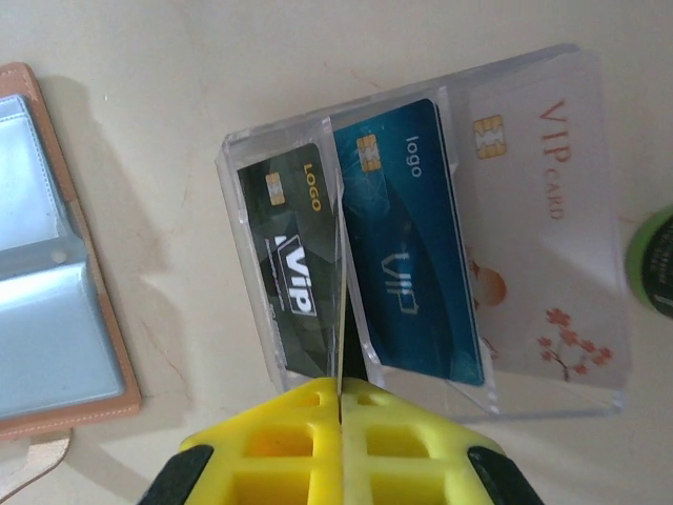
Question: What's the depth to pixel (161, 167)?
[A] 6.9 inches
[B] 3.9 inches
Answer: [A] 6.9 inches

Question: Give me the depth of the blue card @ (406, 263).
[A] 8.3 inches
[B] 5.2 inches
Answer: [B] 5.2 inches

Question: Going by depth from the camera, is the black card @ (289, 263) the nearer one relative to the whitish card @ (547, 233)?
[A] No
[B] Yes
Answer: [A] No

Question: how far away is pixel (568, 325) from the camera in this shot
[A] 4.6 inches
[B] 8.9 inches
Answer: [A] 4.6 inches

Question: Need depth of pixel (552, 430) from the camera.
[A] 11.0 inches
[B] 7.3 inches
Answer: [B] 7.3 inches

Question: Straight-line distance, the black card @ (289, 263) to the whitish card @ (547, 233)?
[A] 0.6 inches
[B] 1.9 inches
[C] 1.0 inches
[D] 3.3 inches
Answer: [D] 3.3 inches

